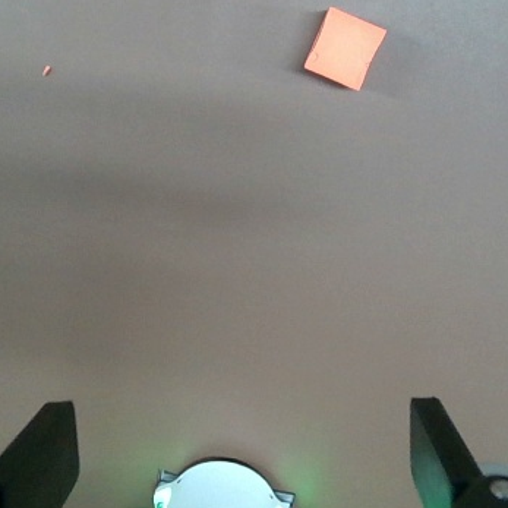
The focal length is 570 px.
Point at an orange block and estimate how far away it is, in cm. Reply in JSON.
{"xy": [343, 49], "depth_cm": 57.1}
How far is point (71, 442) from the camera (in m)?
0.147
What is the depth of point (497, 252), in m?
0.662
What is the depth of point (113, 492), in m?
0.809
